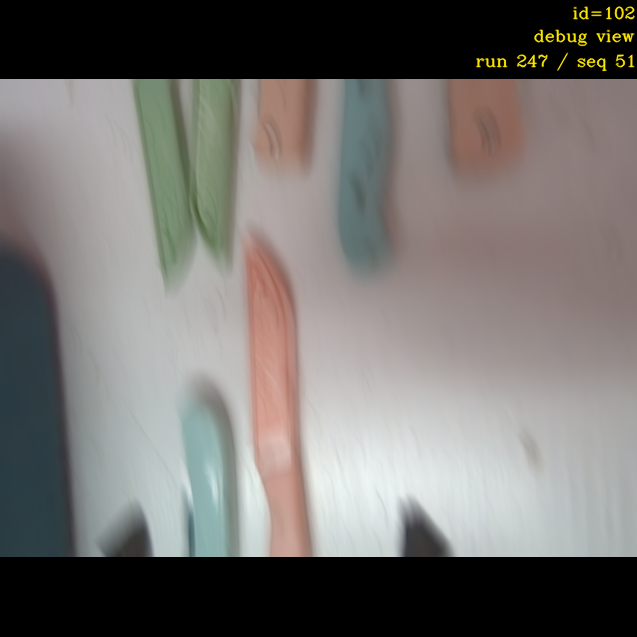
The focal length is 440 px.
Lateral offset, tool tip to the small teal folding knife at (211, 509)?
Around 0.034 metres left.
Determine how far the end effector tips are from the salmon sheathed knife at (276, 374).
Close to 0.091 metres.
